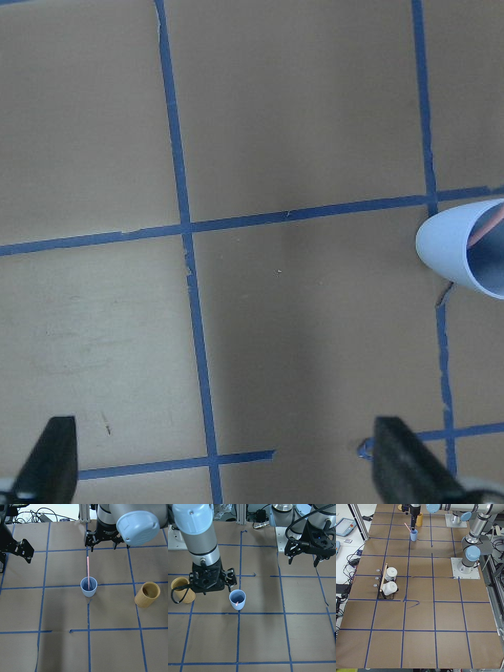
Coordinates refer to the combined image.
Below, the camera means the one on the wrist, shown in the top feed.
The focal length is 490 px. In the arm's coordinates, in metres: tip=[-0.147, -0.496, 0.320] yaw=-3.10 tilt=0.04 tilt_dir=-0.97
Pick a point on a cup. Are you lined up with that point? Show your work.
Cup: at (475, 252)
Where the gripper would land: (203, 287)
Offset right in the image ≈ 0.263 m
Offset up in the image ≈ 0.033 m
Image right, in the arm's axes = (cos(yaw), sin(yaw)) = (cos(-3.10), sin(-3.10)) = (-0.999, -0.042)
Image up, in the arm's axes = (-sin(yaw), cos(yaw)) = (0.042, -0.999)
Move = offset right × image right + offset up × image up = 0.263 × (-0.999, -0.042) + 0.033 × (0.042, -0.999) = (-0.261, -0.044) m
New position = tip + move = (-0.147, -0.496) + (-0.261, -0.044) = (-0.408, -0.540) m
Distance to move = √((-0.261)² + (-0.044)²) = 0.265 m
Lined up (within 0.02 m)? 0.265 ≥ 0.02, so no
